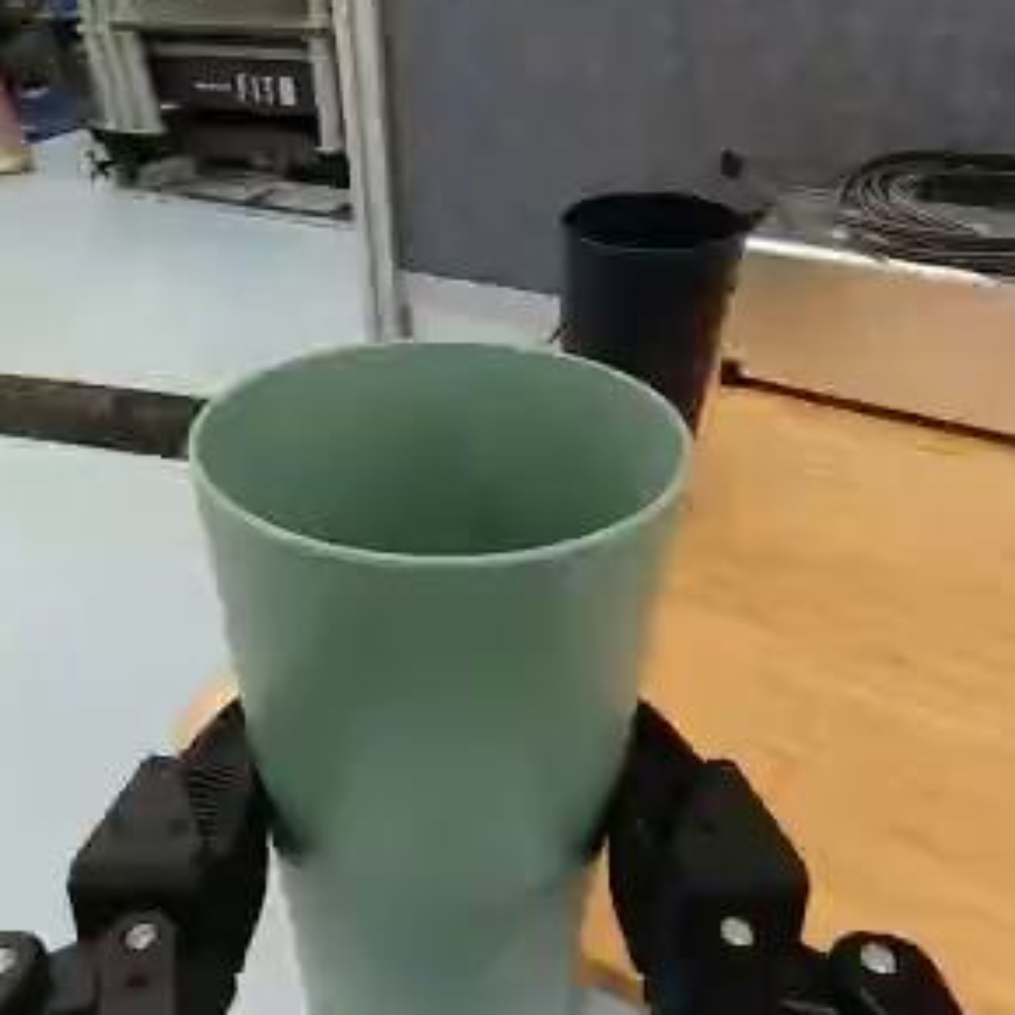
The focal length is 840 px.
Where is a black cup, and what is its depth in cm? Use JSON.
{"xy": [645, 316], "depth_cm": 39.2}
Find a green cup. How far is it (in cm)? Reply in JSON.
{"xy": [442, 747], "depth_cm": 11.9}
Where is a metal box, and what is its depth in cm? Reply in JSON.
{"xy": [971, 365], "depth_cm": 51.4}
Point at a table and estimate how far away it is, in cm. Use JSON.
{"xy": [971, 649], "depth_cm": 40.3}
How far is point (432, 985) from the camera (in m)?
0.158
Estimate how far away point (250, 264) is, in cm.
274.6
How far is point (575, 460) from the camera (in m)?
0.158
